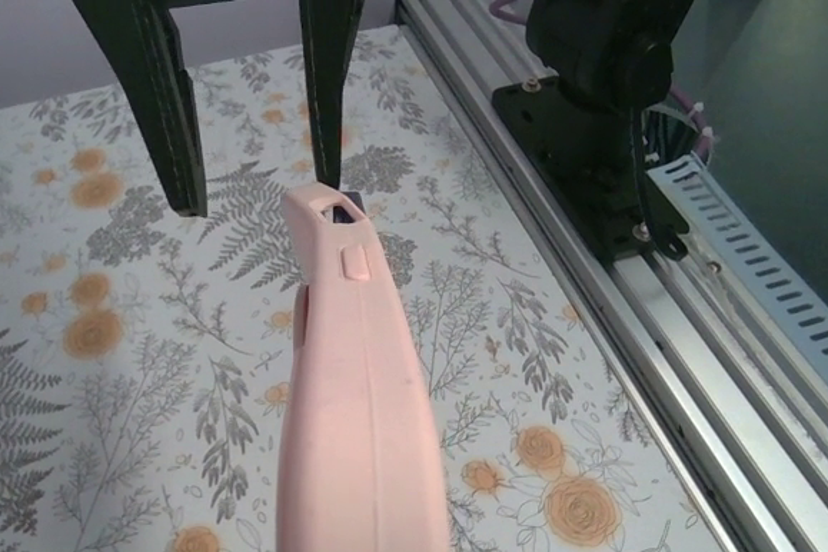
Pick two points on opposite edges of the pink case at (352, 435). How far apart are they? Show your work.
Real span ~ 1.7 cm
Endpoints: (283, 435), (436, 435)
Apparent span = 436 - 283 = 153 px
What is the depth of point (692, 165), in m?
0.476
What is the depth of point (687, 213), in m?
0.449
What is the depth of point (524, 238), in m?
0.452
